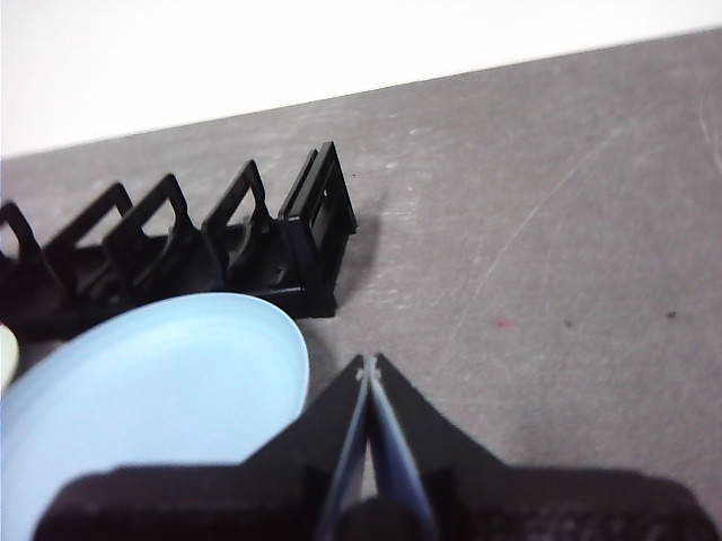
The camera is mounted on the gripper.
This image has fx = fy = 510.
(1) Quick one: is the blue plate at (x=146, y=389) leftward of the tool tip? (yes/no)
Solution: yes
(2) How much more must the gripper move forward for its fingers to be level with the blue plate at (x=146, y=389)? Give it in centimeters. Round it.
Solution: around 17cm
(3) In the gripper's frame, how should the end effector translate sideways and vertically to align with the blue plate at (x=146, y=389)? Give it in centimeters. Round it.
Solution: left 14cm and down 12cm
